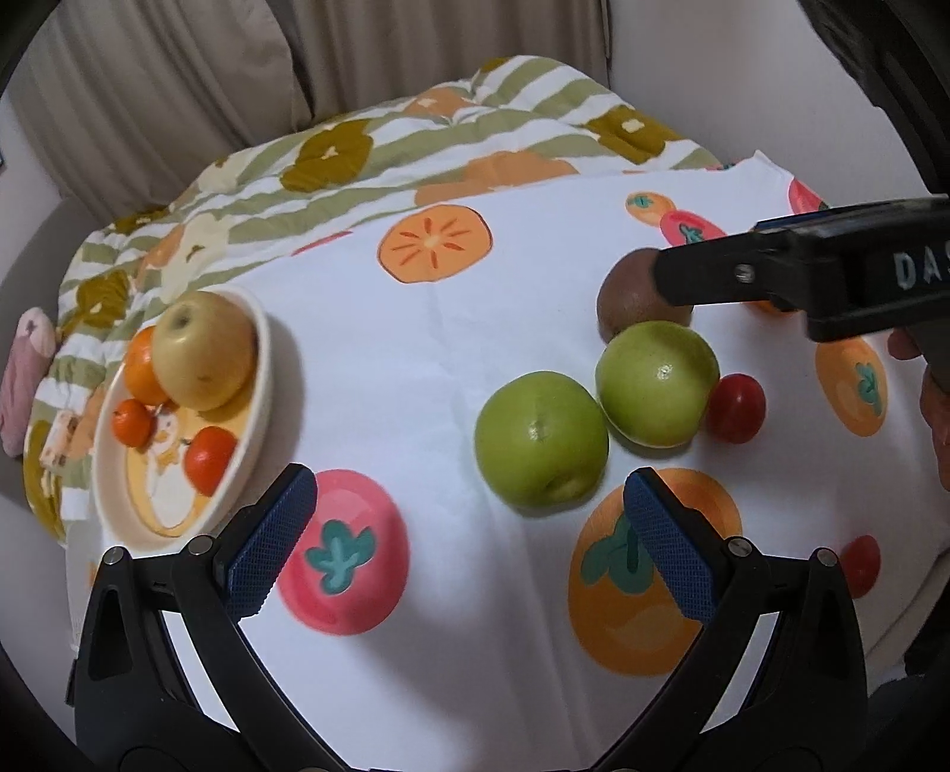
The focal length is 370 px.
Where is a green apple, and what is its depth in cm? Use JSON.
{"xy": [542, 440], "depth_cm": 12.1}
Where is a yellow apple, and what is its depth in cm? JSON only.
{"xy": [202, 344], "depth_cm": 16.1}
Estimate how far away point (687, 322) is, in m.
0.19
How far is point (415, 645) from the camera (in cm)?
12.3
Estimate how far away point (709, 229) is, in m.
0.22
